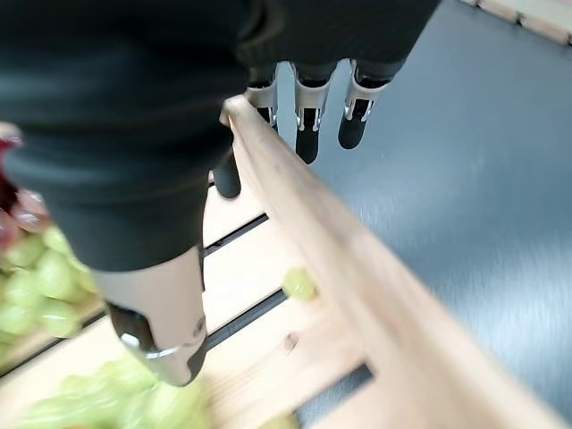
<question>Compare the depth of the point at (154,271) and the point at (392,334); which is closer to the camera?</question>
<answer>The point at (154,271).</answer>
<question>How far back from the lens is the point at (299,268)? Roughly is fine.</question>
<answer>23 cm.</answer>
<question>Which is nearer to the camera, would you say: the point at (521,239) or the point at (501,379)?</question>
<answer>The point at (501,379).</answer>
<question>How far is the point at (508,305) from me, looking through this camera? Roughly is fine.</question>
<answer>18 cm.</answer>
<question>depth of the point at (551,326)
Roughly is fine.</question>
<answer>17 cm.</answer>
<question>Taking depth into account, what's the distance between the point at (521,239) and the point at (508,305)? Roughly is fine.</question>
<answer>5 cm.</answer>
